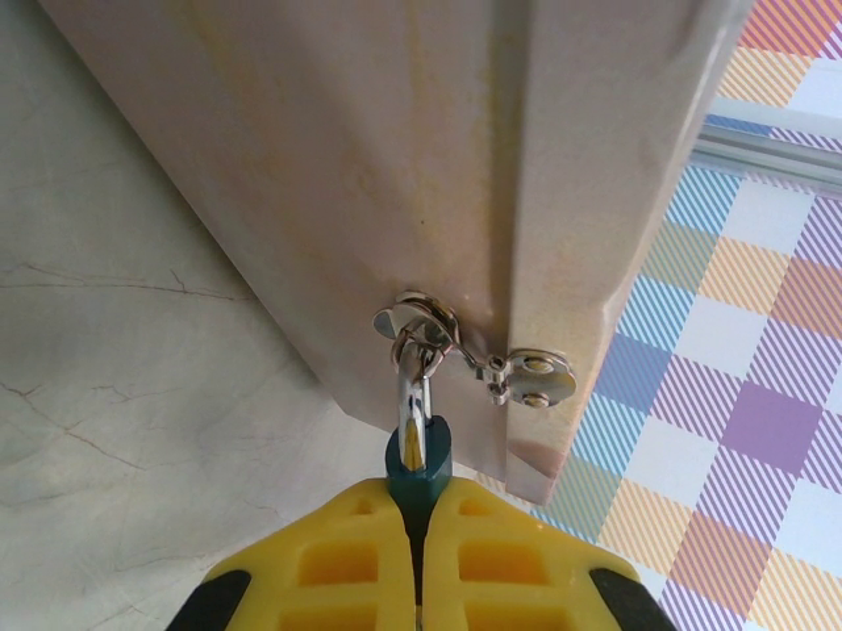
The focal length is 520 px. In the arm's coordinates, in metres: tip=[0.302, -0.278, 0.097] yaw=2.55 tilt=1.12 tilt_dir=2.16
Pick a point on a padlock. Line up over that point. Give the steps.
Padlock: pixel (419, 460)
Spot straight below the gripper: (119, 360)
Offset right in the image ≈ 0.002 m
Offset up in the image ≈ 0.015 m, after correcting for the viewing angle (in raw pixels, the point is below the landing spot)
Image right, in the arm's axes = (cos(yaw), sin(yaw)) = (cos(2.55), sin(2.55)) = (-0.830, 0.558)
Image up, in the arm's axes = (-sin(yaw), cos(yaw)) = (-0.558, -0.830)
Move = offset right × image right + offset up × image up = 0.002 × (-0.830, 0.558) + 0.015 × (-0.558, -0.830) = (-0.010, -0.011) m
Target = tip + move = (0.302, -0.278) + (-0.010, -0.011) = (0.292, -0.289) m
Length of the move = √((-0.010)² + (-0.011)²) = 0.015 m
Lined up before moving (within 0.02 m)? 0.015 < 0.02, so yes
